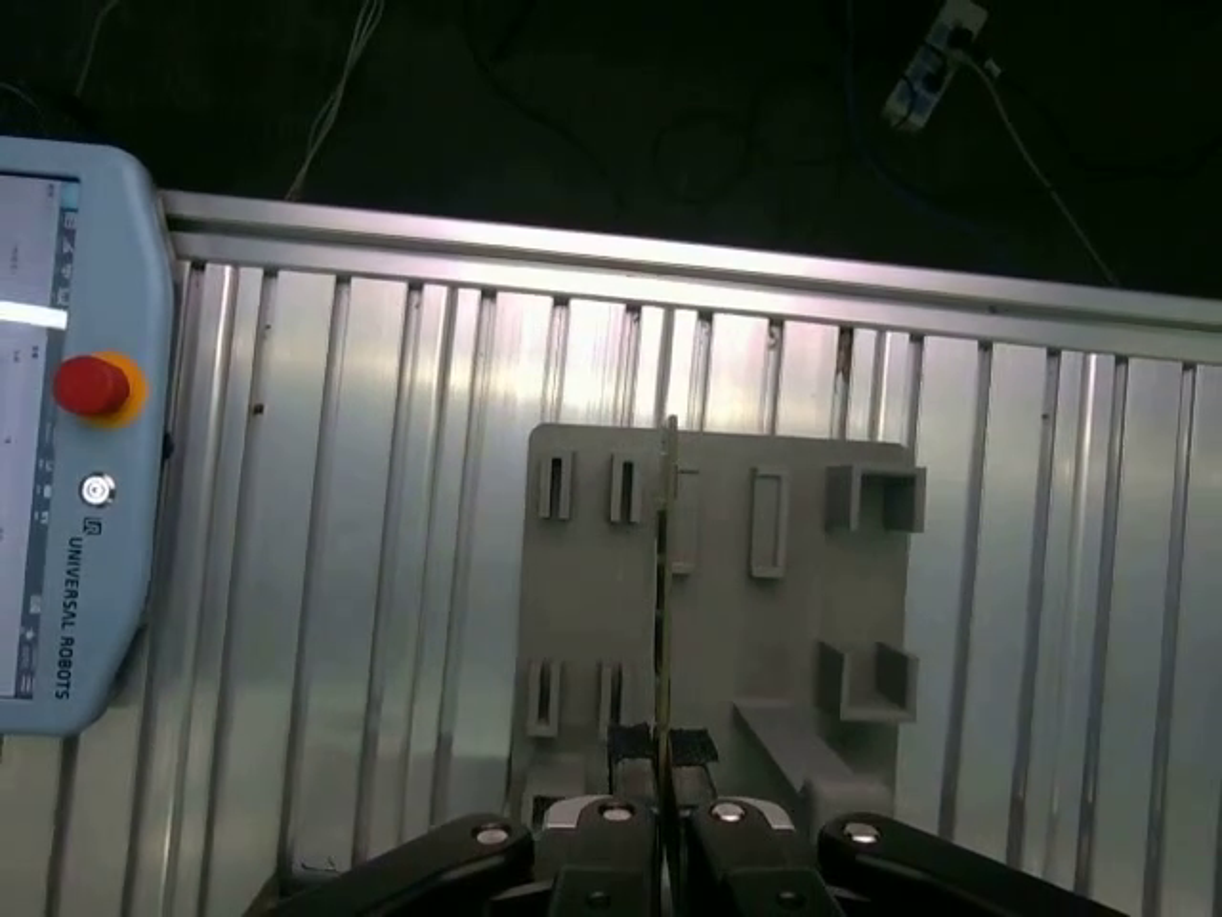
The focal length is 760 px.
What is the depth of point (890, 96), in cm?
127.0
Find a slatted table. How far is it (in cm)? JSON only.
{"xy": [346, 575], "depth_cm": 40.6}
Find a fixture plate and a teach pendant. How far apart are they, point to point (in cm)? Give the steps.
Fixture plate: pixel (724, 633), depth ≈ 40.5 cm
Teach pendant: pixel (67, 421), depth ≈ 37.0 cm
Offset across the image ≈ 34.8 cm
Depth offset = 40.5 − 37.0 = 3.5 cm
Straight-line distance = √(offset across the image² + depth offset²) = √(34.8² + 3.5²) = 35.0 cm
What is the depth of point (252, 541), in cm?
40.5
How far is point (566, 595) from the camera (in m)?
0.403
